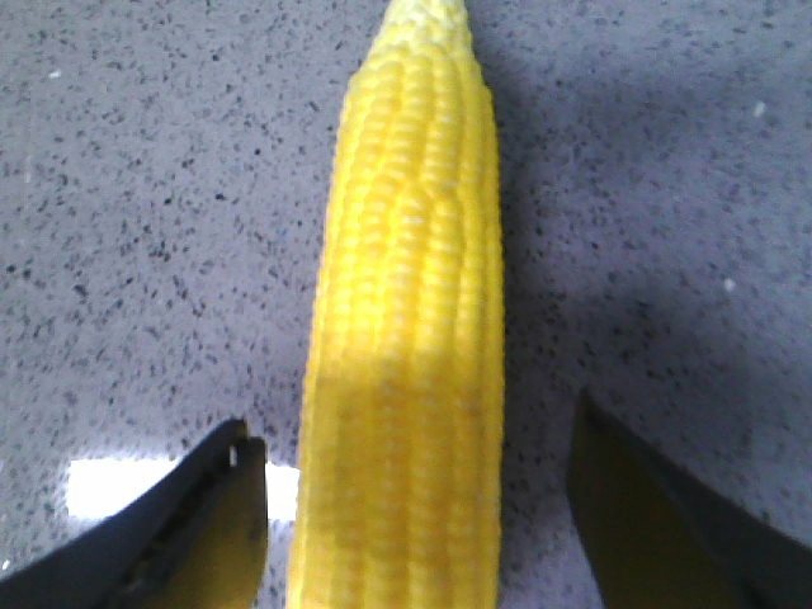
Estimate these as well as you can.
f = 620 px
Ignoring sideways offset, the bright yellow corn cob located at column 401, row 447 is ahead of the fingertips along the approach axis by 1.7 cm.
